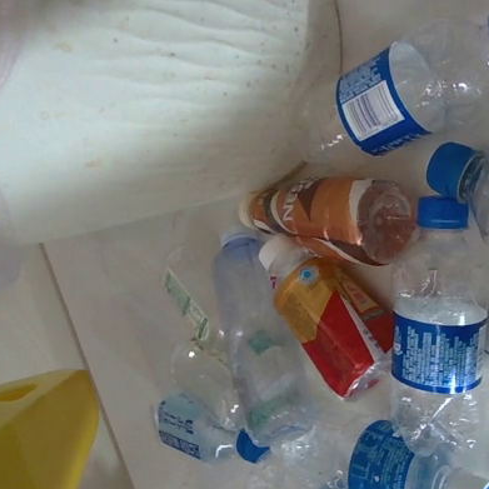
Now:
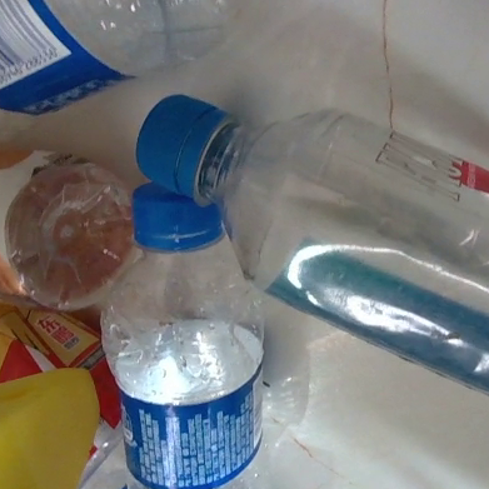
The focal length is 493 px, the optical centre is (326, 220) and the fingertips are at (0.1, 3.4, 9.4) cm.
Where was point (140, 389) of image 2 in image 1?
[409, 312]
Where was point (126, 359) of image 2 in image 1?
[405, 293]
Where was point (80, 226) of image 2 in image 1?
[386, 219]
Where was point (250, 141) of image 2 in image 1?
out of view
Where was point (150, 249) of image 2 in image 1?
[427, 229]
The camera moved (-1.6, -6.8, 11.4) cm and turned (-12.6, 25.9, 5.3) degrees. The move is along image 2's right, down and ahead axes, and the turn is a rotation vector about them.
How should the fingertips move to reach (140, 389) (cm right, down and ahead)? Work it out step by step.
In image 1: (409, 312)
Lens distortion: small
Without the rotation = (409, 312) rotated by (12.6, -25.9, -5.3) degrees = (185, 204)
Shift in y = 204 − 389 = -185 px
Pixels from centre = 204 − 220 = -16 px
Depth = (focal length × move down − pixels from centre × move ahead) ÷ shift = (493 × (-6.8) − (-16) × 11.4) ÷ (-185) = (-3352.4 − (-182.4)) ÷ (-185) = -3170 ÷ (-185) = 17.1 cm
Right of the camera = (x − centre x) × depth ÷ focal length = (140 − 326) × 17.1 ÷ 493 = -6.5 cm
Down from the camera = (y − centre y) × depth ÷ focal length = (389 − 220) × 17.1 ÷ 493 = 5.9 cm
Offset = (right, down, depth) − fingertips = (-6.5, 5.9, 17.1) − (0.1, 3.4, 9.4) = (-6.6, 2.5, 7.7) cm
Would closing now pinch that exact spot? no
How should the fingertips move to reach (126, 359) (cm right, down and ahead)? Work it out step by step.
In image 1: (405, 293)
Lens distortion: small
Without the rotation = (405, 293) rotated by (12.6, -25.9, -5.3) degrees = (178, 186)
Shift in y = 186 − 359 = -173 px
Pixels from centre = 186 − 220 = -34 px
Depth = (focal length × move down − pixels from centre × move ahead) ÷ shift = (493 × (-6.8) − (-34) × 11.4) ÷ (-173) = (-3352.4 − (-387.6)) ÷ (-173) = -2964.8 ÷ (-173) = 17.1 cm
Right of the camera = (x − centre x) × depth ÷ focal length = (126 − 326) × 17.1 ÷ 493 = -6.9 cm
Down from the camera = (y − centre y) × depth ÷ focal length = (359 − 220) × 17.1 ÷ 493 = 4.8 cm
Offset = (right, down, depth) − fingertips = (-6.9, 4.8, 17.1) − (0.1, 3.4, 9.4) = (-7.0, 1.4, 7.7) cm
Would closing now pinch that exact spot? no
